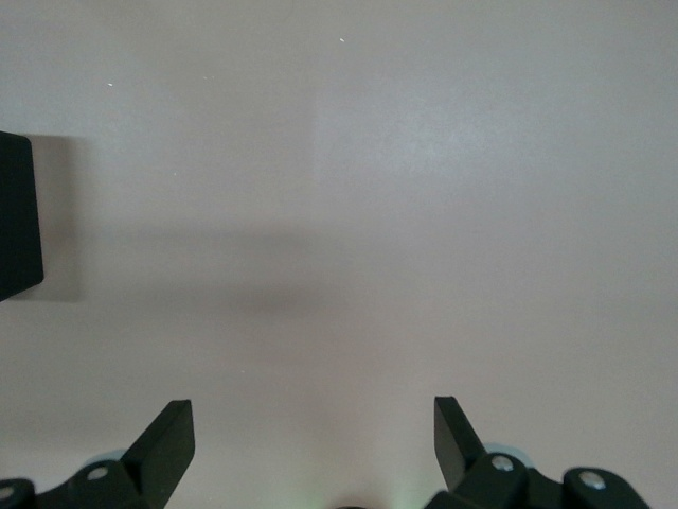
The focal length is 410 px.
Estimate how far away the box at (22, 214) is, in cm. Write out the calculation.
Physical span ≈ 22.4 cm
Edges: (22, 136), (22, 292)
Span in the image = 292 - 136 = 156 px
Depth = focal length * physical span / span in the image = 410 * 22.4 / 156 = 58.9 cm
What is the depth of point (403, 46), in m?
0.55
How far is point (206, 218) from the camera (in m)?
0.61
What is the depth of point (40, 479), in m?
0.72
